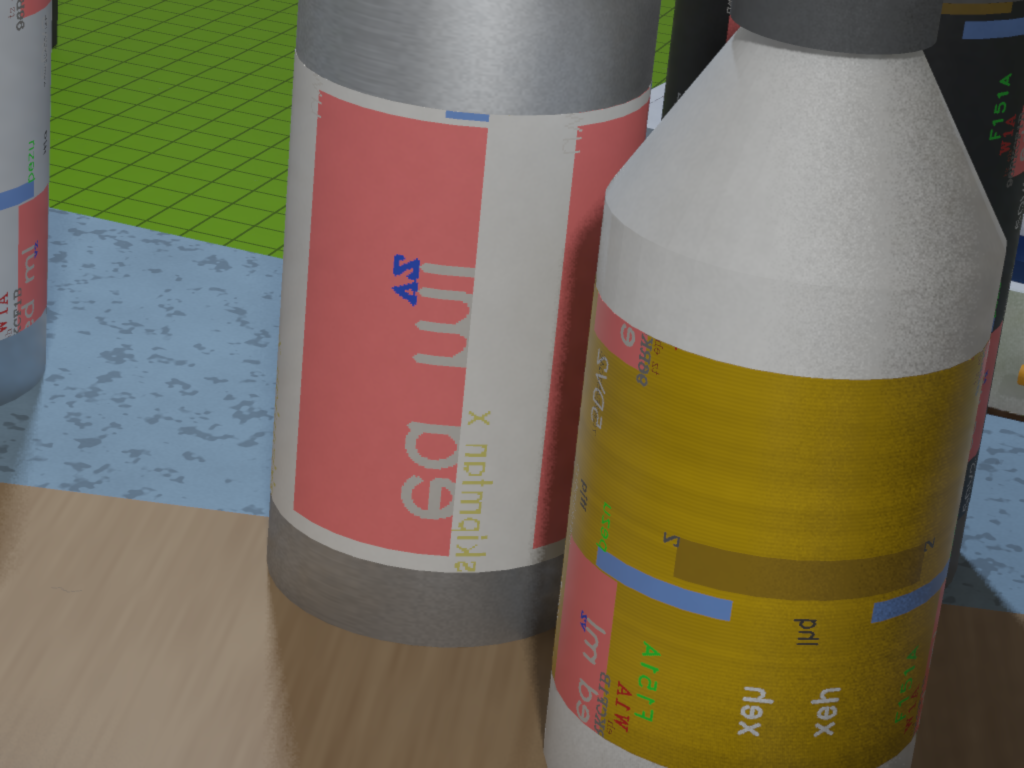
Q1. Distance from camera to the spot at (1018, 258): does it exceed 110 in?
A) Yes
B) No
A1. B)

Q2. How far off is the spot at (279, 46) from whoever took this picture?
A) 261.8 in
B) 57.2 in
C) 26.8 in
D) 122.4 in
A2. D)

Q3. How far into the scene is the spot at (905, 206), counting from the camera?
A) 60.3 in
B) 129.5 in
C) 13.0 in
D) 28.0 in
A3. C)

